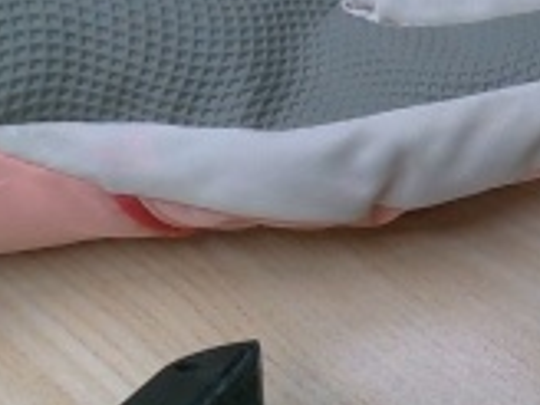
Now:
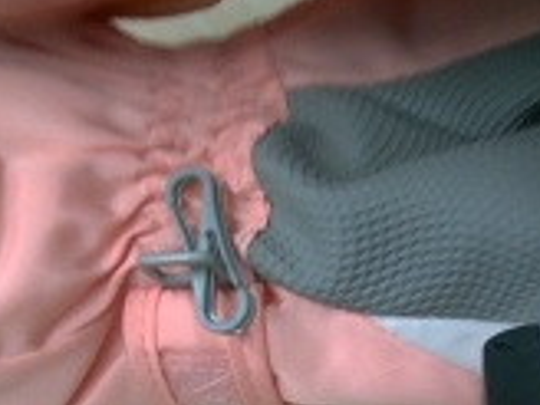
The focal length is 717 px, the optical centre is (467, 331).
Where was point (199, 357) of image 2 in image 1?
out of view
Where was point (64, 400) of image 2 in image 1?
out of view
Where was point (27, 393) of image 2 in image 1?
out of view
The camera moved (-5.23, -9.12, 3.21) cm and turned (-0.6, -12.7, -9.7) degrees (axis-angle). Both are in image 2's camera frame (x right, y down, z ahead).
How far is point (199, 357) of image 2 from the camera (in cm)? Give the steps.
Match in image 1: out of view, so can't triangulate
Depth by eye ≈ 12.9 cm
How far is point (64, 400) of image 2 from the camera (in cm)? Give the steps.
Match in image 1: out of view, so can't triangulate
Depth by eye ≈ 13.5 cm
